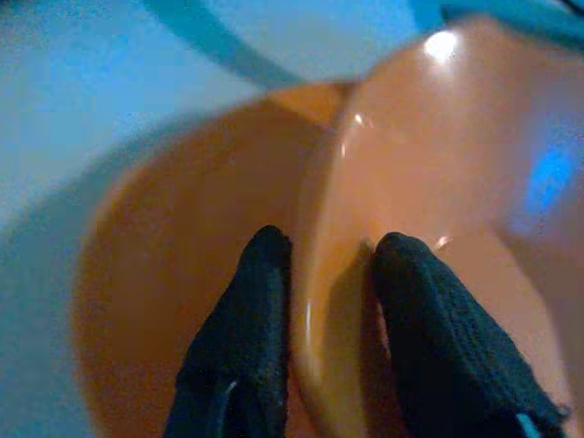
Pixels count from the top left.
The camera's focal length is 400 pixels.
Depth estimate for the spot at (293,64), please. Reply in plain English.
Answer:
The z-distance from the camera to the spot at (293,64) is 22.7 cm.
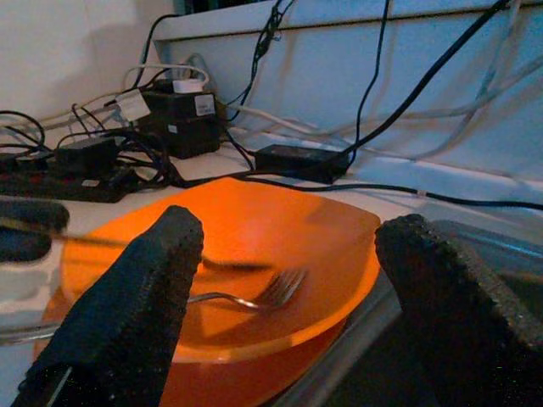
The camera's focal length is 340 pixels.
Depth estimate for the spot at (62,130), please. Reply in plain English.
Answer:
The z-distance from the camera to the spot at (62,130) is 63.9 cm.
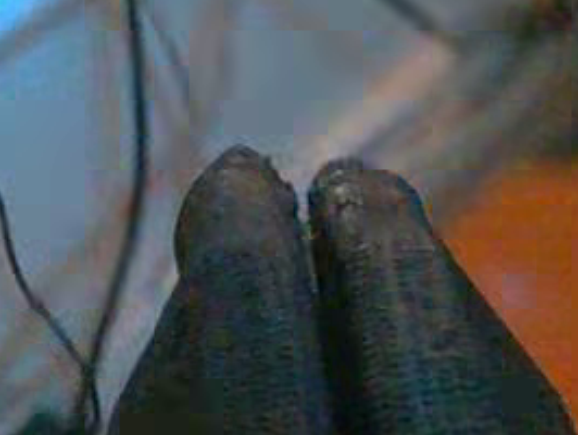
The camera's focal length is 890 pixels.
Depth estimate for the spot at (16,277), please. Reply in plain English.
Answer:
The z-distance from the camera to the spot at (16,277) is 46.0 cm.
